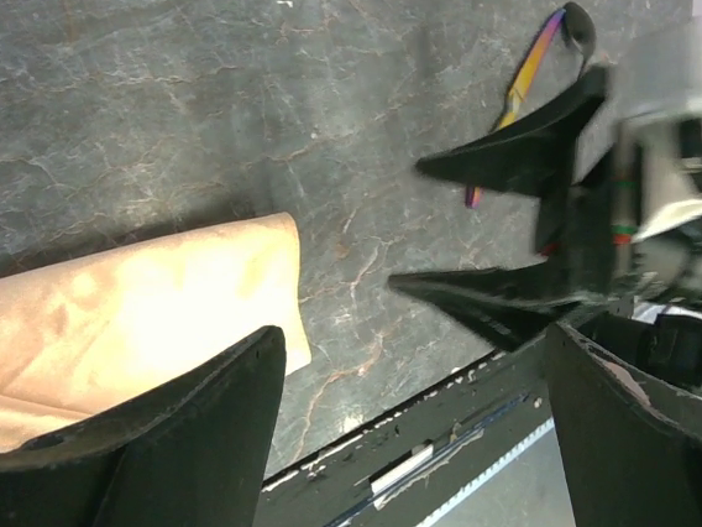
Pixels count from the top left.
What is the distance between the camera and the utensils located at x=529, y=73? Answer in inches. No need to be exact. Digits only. 18
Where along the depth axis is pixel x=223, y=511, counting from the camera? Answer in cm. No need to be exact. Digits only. 10
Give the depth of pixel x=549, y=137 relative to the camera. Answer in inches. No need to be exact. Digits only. 10
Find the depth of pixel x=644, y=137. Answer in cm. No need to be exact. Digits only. 18
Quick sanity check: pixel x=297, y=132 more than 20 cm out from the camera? Yep.
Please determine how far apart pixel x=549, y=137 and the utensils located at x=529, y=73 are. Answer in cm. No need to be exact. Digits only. 22
